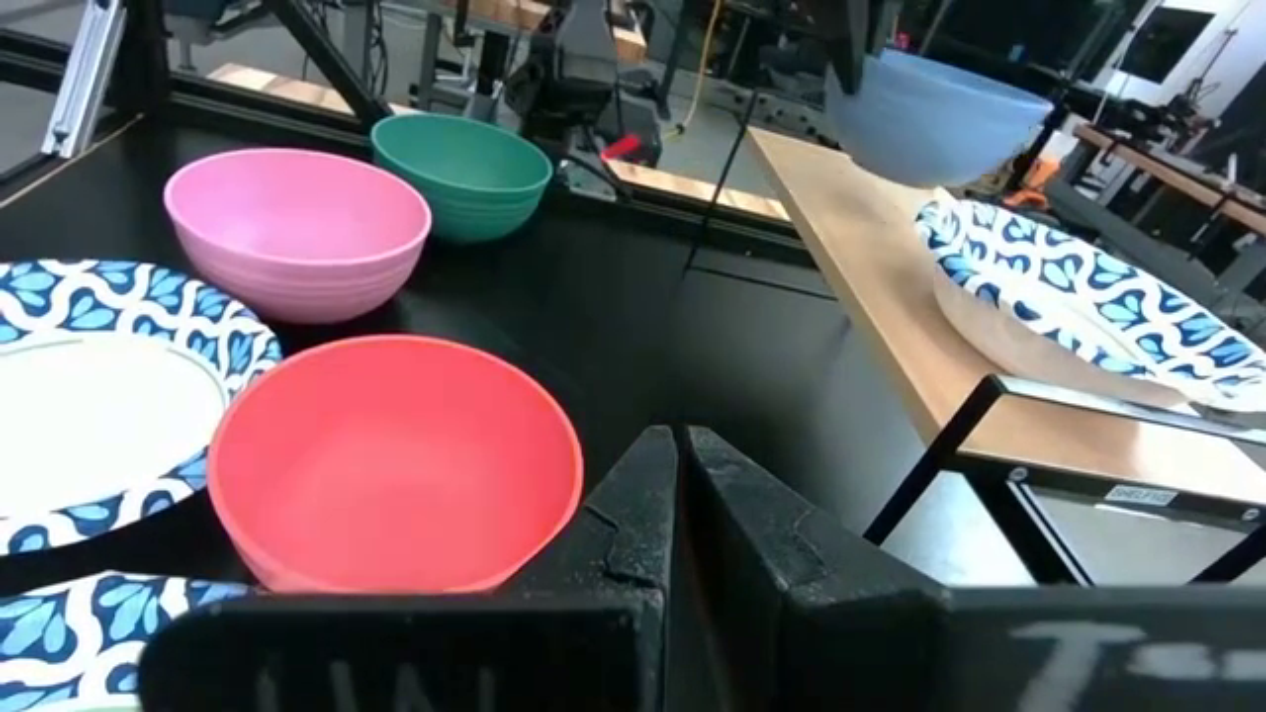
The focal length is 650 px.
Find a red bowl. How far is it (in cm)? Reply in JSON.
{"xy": [398, 467], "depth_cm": 32.8}
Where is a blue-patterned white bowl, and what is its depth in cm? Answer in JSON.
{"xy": [1083, 299], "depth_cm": 38.8}
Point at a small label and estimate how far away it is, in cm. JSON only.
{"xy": [1140, 495], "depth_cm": 27.2}
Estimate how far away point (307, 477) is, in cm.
29.9
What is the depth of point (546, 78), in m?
0.593
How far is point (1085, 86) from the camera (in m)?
3.660
